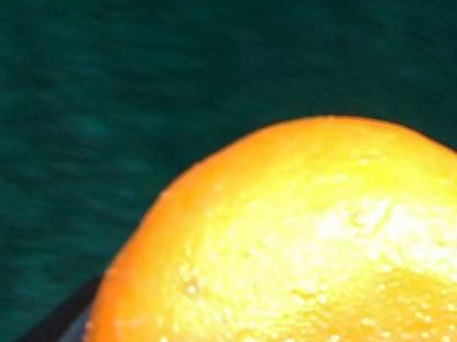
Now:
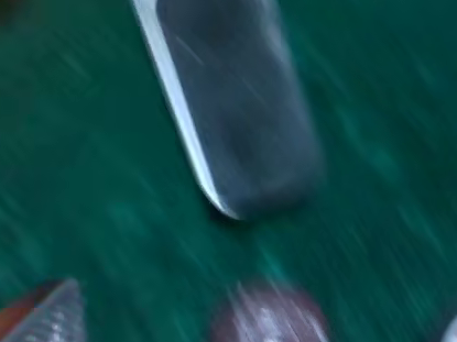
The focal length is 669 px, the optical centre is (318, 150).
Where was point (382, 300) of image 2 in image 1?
out of view
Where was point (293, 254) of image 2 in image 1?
out of view
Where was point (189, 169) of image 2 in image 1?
out of view
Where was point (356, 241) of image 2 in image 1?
out of view
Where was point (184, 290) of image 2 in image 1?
out of view
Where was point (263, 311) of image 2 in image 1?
out of view
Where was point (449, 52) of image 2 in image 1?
out of view
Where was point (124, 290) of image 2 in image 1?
out of view
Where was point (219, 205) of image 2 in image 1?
out of view
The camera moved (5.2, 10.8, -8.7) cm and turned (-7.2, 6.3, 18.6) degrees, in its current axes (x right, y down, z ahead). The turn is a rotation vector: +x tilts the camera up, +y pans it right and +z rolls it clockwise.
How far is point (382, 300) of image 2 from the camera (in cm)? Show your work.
In image 1: out of view, so can't triangulate
Depth ≈ 36.8 cm
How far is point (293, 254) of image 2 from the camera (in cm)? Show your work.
In image 1: out of view, so can't triangulate
Depth ≈ 35.3 cm
